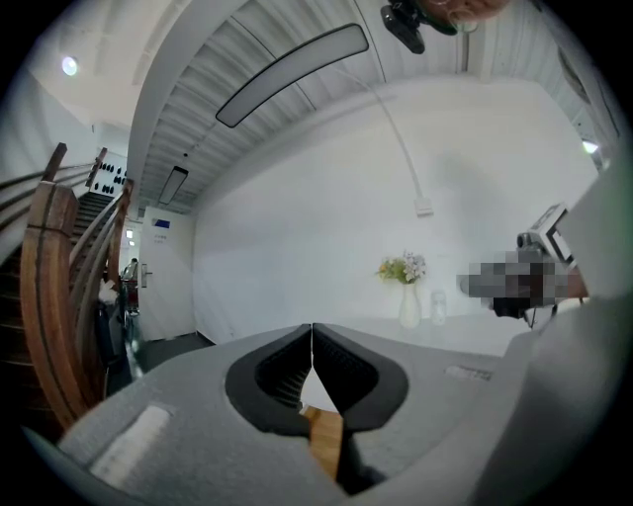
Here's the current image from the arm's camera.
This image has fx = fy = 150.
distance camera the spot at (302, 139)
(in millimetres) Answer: ~1203 millimetres.
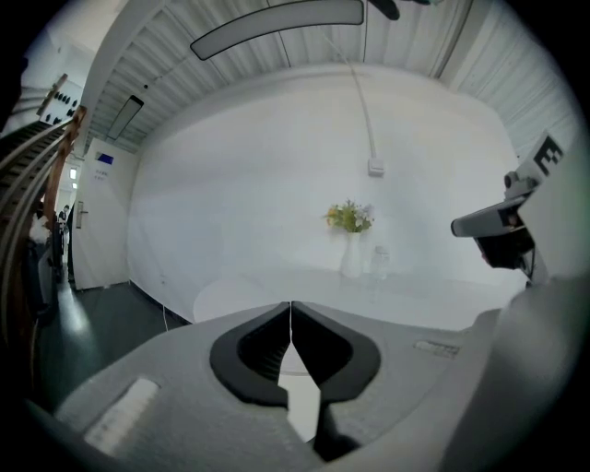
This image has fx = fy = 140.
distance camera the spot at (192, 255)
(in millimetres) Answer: ~958 millimetres.
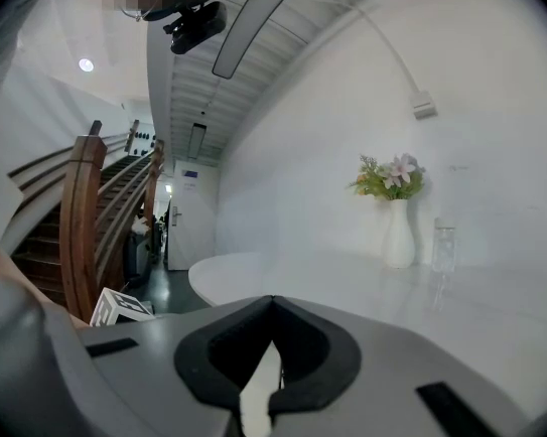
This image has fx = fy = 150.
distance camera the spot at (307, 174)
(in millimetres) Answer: ~908 millimetres.
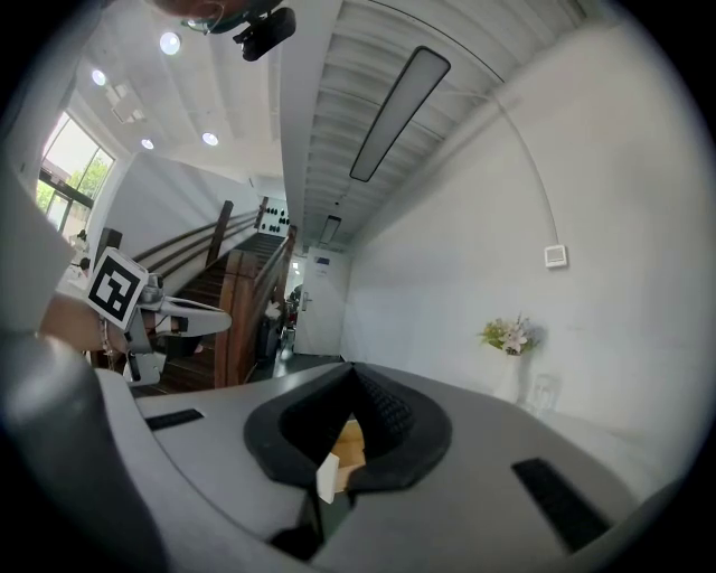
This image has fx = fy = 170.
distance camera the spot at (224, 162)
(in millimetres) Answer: ~3229 millimetres.
